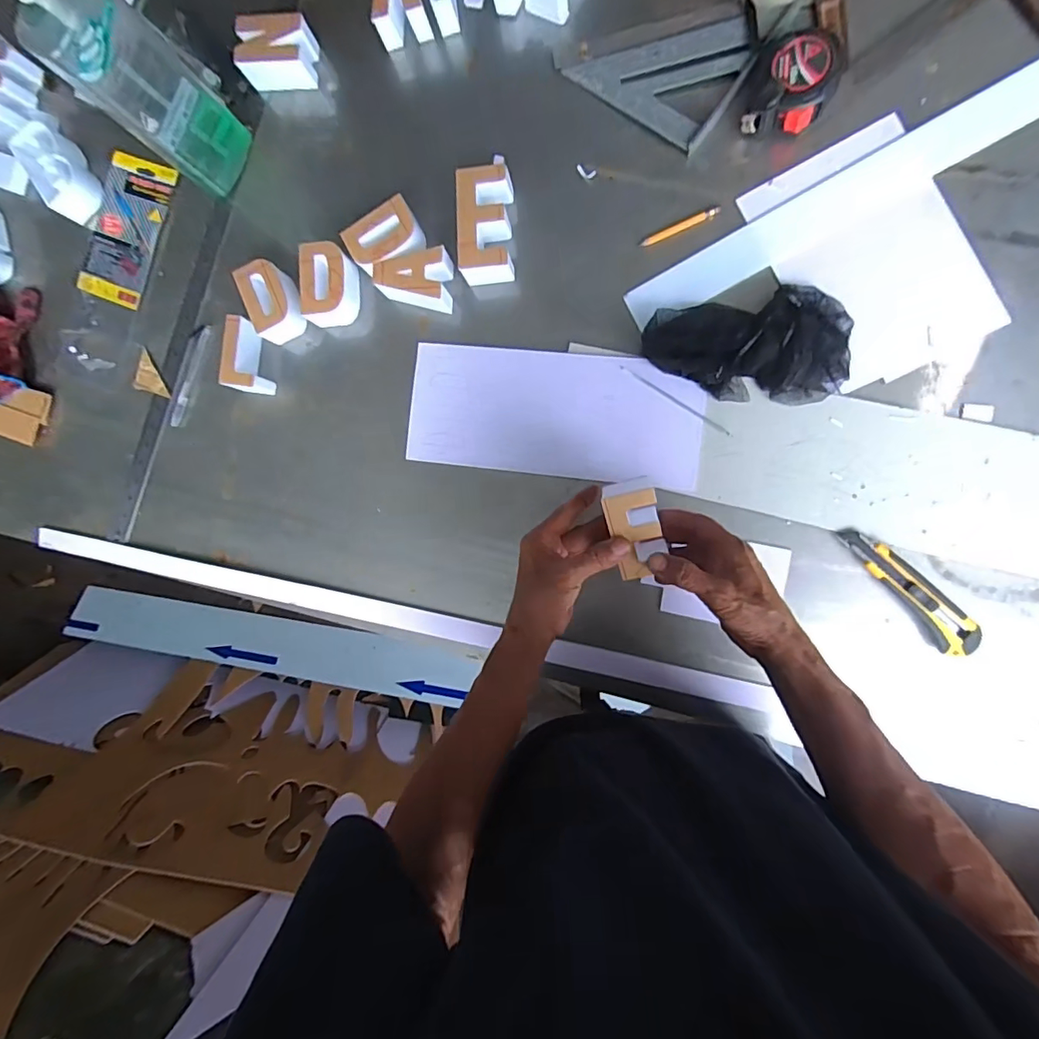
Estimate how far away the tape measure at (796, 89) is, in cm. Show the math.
Endpoints: (814, 28), (778, 132)
Physical span ≈ 11.4 cm
Span in pixels = √((814 - 778)² + (132 - 28)²) = 110 px
Focal length ≈ 510 px
Depth = focal length × physical span / span in pixels = 510 × 11.4 / 110 = 52.9 cm
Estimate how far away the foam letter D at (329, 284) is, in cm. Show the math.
Endpoints: (328, 241), (328, 328)
Physical span ≈ 10.5 cm
Span in pixels = 328 - 241 = 87 px
Depth = focal length × physical span / span in pixels = 510 × 10.5 / 87 = 61.6 cm
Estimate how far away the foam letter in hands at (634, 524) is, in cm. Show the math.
Endpoints: (624, 482), (647, 582)
Physical span ≈ 9.7 cm
Span in pixels = √((647 - 624)² + (582 - 482)²) = 103 px
Depth = focal length × physical span / span in pixels = 510 × 9.7 / 103 = 48.0 cm
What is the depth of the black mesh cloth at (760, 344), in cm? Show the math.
Endpoints: (641, 337), (850, 349)
Physical span ≈ 21.8 cm
Span in pixels = √((850 - 641)² + (349 - 337)²) = 209 px
Depth = focal length × physical span / span in pixels = 510 × 21.8 / 209 = 53.2 cm
